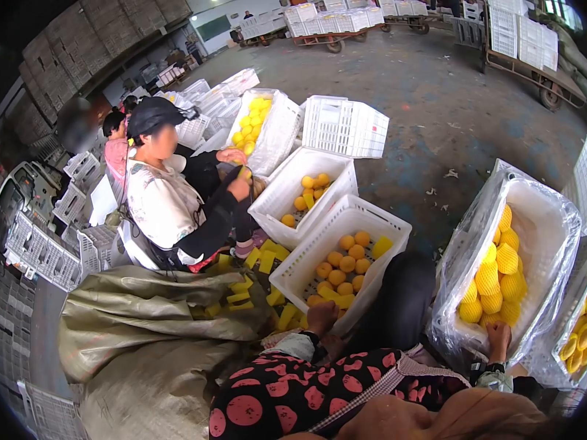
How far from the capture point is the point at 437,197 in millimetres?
949

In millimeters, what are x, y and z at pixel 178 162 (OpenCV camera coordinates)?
(-526, -259, 917)

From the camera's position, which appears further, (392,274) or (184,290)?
(184,290)

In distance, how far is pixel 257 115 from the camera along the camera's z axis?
3.600 feet

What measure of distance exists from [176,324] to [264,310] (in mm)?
375

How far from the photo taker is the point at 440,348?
0.42 meters

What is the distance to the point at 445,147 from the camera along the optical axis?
1.04 m

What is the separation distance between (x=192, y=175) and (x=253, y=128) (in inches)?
31.27

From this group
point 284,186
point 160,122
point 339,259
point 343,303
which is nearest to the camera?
point 160,122

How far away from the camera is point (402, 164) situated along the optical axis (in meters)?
1.14

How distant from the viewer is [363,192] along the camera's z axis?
3.689 ft

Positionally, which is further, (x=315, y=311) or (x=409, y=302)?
(x=315, y=311)

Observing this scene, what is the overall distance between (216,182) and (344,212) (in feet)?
2.31

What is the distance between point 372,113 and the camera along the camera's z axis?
0.91 metres

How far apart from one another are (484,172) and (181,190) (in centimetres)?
143.9

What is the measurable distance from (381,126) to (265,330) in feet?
3.77

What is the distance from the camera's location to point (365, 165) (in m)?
1.23

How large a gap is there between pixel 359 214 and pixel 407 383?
716mm

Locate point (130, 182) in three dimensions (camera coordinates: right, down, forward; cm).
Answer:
(-55.9, -12.3, 62.2)

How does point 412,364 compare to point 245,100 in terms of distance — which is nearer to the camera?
point 412,364

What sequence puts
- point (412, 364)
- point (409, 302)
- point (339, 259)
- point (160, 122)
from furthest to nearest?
point (339, 259) > point (160, 122) > point (409, 302) > point (412, 364)

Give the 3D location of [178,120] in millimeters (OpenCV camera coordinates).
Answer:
(-389, -332, 634)

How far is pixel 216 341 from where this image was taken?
0.70 meters
